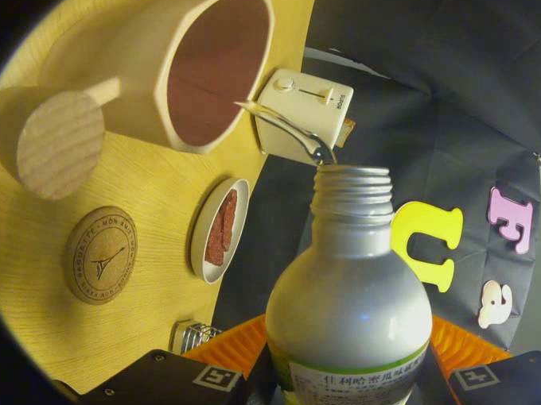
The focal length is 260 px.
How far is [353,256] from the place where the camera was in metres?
0.083

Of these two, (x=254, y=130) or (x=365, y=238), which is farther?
(x=254, y=130)

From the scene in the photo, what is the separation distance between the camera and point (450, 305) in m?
0.692

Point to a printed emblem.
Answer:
(101, 255)

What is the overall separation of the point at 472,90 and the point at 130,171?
46.17 inches

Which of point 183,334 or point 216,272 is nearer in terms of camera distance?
point 183,334

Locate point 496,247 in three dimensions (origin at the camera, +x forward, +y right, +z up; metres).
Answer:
(0.746, 0.890, -0.215)

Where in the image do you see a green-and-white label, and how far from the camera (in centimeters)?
[352, 395], 6.8 centimeters

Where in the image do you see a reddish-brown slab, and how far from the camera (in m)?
[219, 229], 0.423 m

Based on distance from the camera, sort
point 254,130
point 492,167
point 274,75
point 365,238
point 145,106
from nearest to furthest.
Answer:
point 145,106 < point 365,238 < point 274,75 < point 254,130 < point 492,167

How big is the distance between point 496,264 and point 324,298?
3.687ft

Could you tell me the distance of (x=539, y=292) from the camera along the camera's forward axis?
116.6cm

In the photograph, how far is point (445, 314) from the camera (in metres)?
0.683

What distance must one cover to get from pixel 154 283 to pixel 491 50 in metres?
1.182

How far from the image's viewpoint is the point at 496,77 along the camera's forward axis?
613 millimetres

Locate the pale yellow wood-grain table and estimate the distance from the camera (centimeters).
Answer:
[153,174], 24.5 centimeters

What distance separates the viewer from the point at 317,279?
83mm

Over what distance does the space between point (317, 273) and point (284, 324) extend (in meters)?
0.025

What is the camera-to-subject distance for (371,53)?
0.798 metres

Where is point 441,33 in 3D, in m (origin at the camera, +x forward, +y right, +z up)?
(0.572, 0.516, 0.699)

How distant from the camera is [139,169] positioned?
0.717ft
